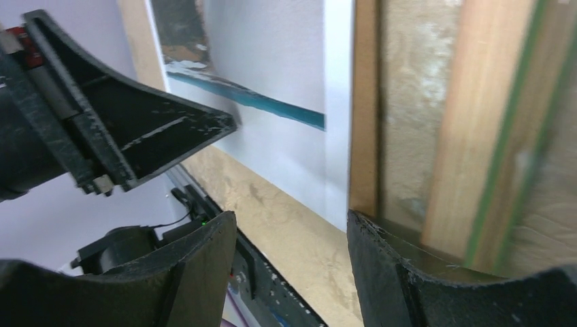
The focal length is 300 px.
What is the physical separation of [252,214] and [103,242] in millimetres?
187

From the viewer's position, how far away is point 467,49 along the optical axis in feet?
0.283

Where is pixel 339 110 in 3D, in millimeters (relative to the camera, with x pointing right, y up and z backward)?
(22, 27, -139)

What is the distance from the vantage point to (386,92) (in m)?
0.117

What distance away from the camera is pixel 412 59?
4.09 inches

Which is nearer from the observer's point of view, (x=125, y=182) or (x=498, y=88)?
(x=498, y=88)

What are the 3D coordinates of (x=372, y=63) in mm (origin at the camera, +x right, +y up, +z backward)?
(31, 41, -116)

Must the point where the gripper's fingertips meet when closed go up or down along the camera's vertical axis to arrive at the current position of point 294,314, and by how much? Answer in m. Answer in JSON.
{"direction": "down", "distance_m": 0.113}

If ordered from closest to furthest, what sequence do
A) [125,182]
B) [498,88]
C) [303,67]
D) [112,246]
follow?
[498,88] → [303,67] → [125,182] → [112,246]

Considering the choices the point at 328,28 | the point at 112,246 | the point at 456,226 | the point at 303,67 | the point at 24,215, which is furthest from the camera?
the point at 24,215

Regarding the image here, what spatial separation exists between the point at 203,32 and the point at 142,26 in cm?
22.5

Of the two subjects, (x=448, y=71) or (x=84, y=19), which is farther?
(x=84, y=19)

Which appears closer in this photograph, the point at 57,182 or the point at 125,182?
the point at 125,182

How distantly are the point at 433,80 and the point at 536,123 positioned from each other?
0.107 feet

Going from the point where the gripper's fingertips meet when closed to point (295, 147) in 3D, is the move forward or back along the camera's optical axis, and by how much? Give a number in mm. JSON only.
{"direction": "forward", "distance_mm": 31}

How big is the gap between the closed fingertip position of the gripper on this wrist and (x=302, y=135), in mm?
49

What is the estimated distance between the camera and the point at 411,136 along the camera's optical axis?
114 mm

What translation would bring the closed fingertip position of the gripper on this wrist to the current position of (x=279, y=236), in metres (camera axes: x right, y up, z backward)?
(-0.010, -0.030, -0.095)

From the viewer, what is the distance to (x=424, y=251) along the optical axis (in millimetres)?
118

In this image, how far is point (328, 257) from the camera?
19.3cm

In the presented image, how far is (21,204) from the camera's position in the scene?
502 millimetres

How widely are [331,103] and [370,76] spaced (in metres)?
0.027

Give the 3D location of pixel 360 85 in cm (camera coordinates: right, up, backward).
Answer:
(2.8, 3.5, -12.5)

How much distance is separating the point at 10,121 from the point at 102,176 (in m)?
0.050

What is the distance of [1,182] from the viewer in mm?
159

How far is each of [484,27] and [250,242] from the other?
0.288 metres

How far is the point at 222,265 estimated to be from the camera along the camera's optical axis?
0.115 metres
